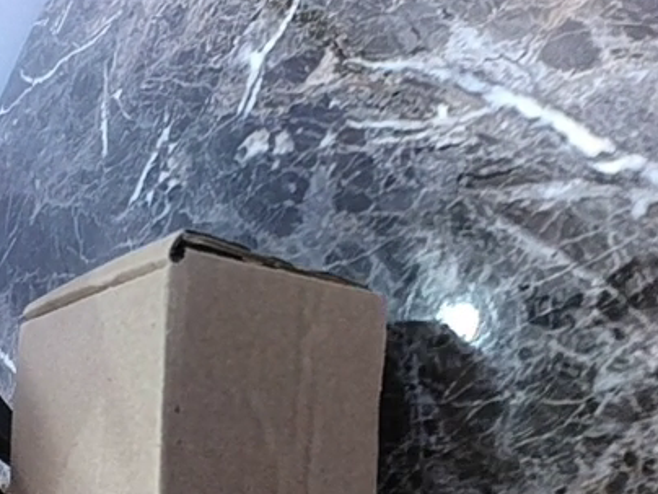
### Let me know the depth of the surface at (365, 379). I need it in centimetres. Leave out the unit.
10.4

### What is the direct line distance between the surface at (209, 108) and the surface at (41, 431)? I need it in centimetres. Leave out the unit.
14.8

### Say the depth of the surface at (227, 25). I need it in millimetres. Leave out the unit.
239

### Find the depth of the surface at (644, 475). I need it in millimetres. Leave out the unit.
90

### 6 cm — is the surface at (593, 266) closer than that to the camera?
nope

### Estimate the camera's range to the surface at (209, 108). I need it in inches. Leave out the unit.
8.8

